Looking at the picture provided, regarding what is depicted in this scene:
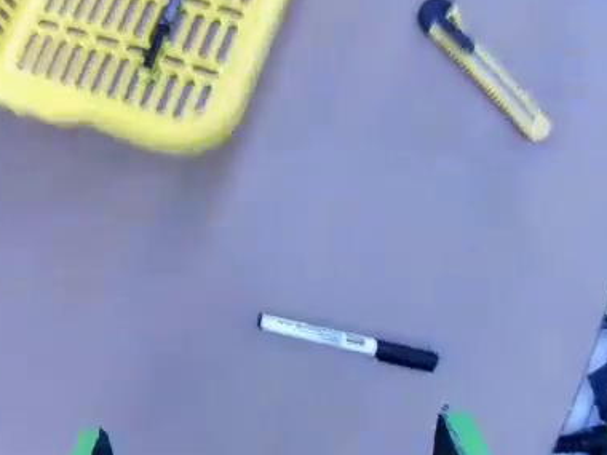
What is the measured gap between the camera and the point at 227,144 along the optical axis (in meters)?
0.425

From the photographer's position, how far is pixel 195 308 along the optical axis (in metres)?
0.413

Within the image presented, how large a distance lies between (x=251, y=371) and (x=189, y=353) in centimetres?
4.8

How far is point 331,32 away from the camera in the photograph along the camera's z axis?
440mm

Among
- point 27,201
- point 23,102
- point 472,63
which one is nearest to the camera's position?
point 23,102

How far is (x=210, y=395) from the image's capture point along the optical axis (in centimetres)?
40.9

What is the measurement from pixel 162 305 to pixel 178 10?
22.6cm

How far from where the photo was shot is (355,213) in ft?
1.409

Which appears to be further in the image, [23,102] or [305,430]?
[305,430]

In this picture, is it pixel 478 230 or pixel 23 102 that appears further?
pixel 478 230

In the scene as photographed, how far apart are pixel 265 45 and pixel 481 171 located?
255 mm

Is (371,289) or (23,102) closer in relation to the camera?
(23,102)

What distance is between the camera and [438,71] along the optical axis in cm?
44.5

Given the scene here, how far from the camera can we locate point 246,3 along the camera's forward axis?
0.428 m

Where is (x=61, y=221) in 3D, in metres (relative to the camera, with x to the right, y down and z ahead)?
(-0.182, -0.006, 0.410)

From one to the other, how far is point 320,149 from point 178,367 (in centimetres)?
19.4

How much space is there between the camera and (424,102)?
0.442 meters

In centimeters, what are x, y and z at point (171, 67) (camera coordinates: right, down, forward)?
(-9.8, -12.2, 42.1)

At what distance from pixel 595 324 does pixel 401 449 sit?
7.61 inches

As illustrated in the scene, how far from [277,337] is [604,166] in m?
0.313

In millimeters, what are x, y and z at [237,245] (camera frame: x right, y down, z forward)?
(-48, 13, 420)

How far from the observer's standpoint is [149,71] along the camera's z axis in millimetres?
412

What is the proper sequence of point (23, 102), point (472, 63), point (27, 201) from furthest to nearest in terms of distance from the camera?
point (472, 63), point (27, 201), point (23, 102)
